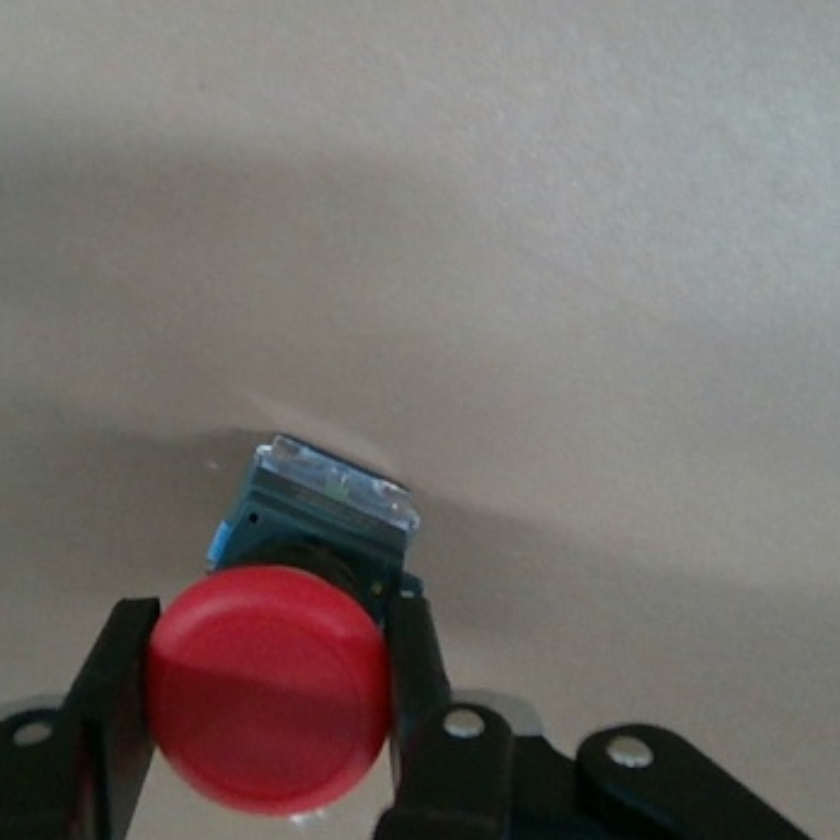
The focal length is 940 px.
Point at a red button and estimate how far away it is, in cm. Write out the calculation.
Pixel: (267, 664)
Endpoints: (268, 567), (268, 812)
Size in the image = 812 - 567 = 245 px
True size ≈ 4.0 cm
Depth = focal length × true size / size in the image = 940 × 4.0 / 245 = 15.3 cm
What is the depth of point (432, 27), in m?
0.20
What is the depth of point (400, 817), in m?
0.09
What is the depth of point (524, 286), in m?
0.20
